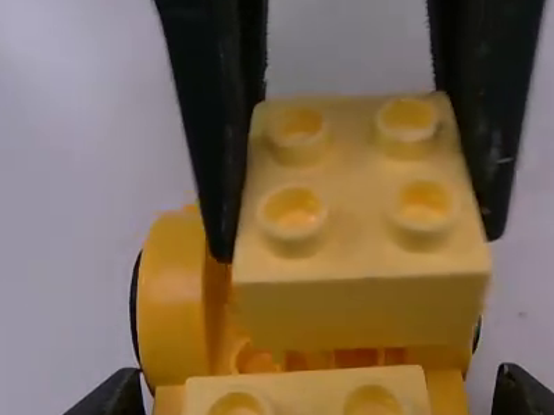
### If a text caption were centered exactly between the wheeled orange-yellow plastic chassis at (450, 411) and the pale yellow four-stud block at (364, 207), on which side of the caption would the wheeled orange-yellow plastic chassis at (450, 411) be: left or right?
right

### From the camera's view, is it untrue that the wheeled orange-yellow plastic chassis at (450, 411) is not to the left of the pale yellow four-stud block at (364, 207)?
no

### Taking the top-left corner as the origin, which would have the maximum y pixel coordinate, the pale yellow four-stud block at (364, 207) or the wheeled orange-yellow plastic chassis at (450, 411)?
the wheeled orange-yellow plastic chassis

